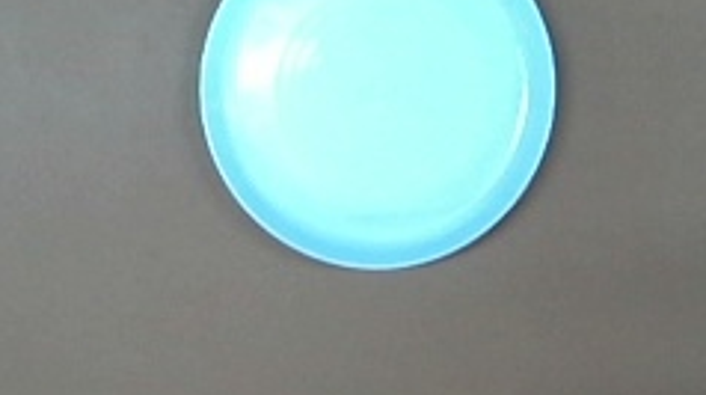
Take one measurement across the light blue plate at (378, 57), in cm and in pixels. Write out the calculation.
True size ≈ 18.4 cm
Opposite edges: (203, 89), (553, 89)
Size in the image = 553 − 203 = 350 px
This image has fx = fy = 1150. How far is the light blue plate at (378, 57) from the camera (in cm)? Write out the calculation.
Distance from the camera = focal length × true size ÷ size in the image = 1150 × 18.4 ÷ 350 = 60.5 cm
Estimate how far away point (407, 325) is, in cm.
63.5
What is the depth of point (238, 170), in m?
0.613
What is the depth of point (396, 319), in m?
0.635
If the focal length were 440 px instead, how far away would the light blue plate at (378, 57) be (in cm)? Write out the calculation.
Distance from the camera = focal length × true size ÷ size in the image = 440 × 18.4 ÷ 350 = 23.1 cm
